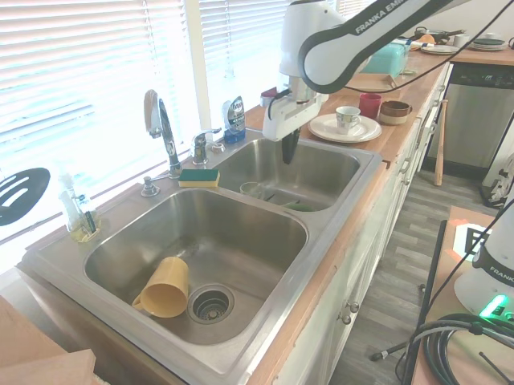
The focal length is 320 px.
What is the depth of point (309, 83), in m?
0.549
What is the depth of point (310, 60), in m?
0.516
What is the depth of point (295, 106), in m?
0.676
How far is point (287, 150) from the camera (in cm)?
76.0
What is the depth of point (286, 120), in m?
0.666
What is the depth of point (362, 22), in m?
0.468
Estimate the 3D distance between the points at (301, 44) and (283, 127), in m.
0.162
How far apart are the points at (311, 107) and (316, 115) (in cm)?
4.4
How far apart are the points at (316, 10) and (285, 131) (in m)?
0.231
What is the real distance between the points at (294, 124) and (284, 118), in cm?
4.8
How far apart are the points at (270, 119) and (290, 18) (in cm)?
18.7
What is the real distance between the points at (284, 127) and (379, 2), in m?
0.282
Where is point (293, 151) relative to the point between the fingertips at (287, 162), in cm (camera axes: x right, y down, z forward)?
1.1, -2.5, -2.6
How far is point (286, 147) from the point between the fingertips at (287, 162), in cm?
5.1
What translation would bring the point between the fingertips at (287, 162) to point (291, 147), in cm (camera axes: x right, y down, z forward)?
0.3, -3.0, -4.4
